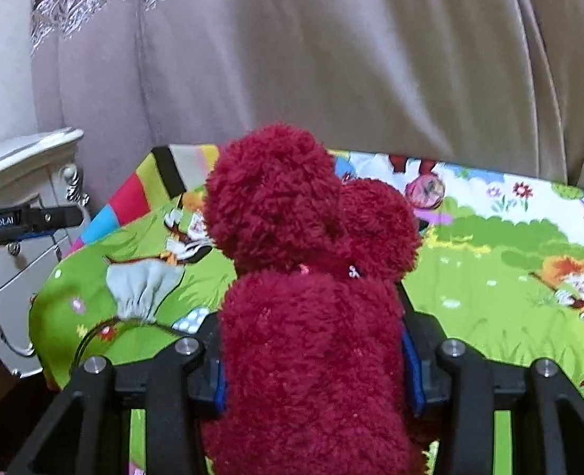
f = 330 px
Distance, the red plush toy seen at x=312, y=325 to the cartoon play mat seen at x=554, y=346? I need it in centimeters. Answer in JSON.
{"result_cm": 33.3}
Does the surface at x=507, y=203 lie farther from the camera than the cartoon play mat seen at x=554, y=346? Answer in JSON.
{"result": true}
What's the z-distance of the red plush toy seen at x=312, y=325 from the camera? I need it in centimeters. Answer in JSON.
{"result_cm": 7.9}
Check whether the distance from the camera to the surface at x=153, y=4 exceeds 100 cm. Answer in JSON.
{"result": false}
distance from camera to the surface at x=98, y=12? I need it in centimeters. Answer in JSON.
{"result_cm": 52.4}
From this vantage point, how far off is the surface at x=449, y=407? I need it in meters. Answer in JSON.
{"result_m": 0.061}
